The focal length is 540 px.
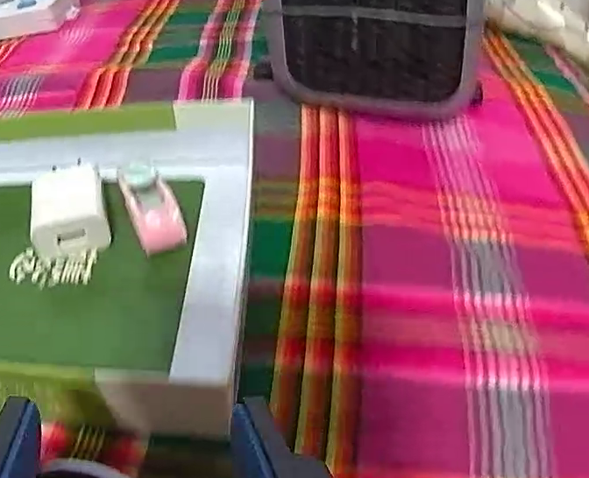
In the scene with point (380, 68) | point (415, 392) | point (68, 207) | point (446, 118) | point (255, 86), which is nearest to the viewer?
point (415, 392)

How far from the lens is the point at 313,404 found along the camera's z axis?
0.565 feet

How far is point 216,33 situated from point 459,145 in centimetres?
21.0

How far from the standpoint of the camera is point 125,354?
0.602ft

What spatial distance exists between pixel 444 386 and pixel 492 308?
0.043 m

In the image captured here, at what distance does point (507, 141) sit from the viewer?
0.291m

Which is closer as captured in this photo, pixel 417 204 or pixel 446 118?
pixel 417 204

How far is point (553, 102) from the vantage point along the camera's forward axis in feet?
1.084

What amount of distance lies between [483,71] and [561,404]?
0.252 meters

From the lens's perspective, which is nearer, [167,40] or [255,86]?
[255,86]

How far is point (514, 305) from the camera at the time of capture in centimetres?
20.6

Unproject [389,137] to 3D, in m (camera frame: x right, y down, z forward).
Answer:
(0.053, -0.053, 0.284)

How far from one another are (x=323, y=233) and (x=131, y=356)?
0.096 metres

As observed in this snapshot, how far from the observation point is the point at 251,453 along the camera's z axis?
10.0 centimetres

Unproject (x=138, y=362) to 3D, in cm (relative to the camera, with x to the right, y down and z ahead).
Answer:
(-5.4, 4.4, 18.1)

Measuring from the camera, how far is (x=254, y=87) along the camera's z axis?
0.320m

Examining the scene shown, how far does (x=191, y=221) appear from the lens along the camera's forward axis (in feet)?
0.766

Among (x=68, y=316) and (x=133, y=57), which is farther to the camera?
(x=133, y=57)

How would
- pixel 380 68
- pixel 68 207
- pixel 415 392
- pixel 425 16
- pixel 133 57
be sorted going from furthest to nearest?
pixel 133 57 → pixel 380 68 → pixel 425 16 → pixel 68 207 → pixel 415 392

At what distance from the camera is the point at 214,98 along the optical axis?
1.035ft

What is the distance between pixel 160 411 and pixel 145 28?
354 millimetres

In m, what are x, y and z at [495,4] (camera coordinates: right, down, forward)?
(0.174, -0.184, 0.387)

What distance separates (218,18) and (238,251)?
0.891ft
